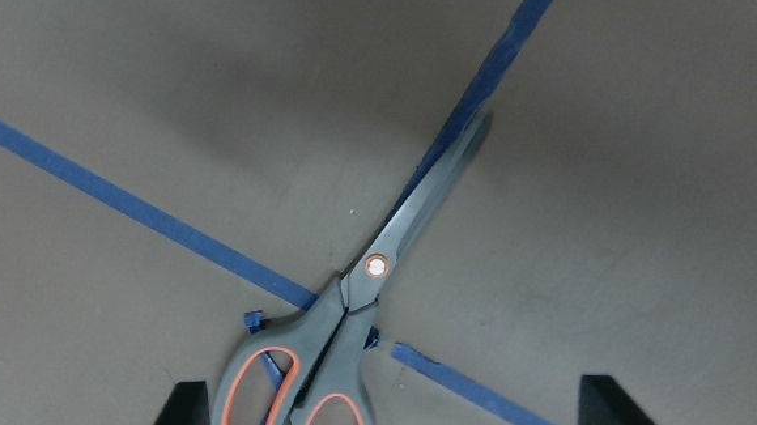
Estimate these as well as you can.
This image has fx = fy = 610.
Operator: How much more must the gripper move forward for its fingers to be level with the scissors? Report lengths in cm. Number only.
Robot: 10.5
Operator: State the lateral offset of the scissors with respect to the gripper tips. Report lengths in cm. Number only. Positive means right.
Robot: -2.2
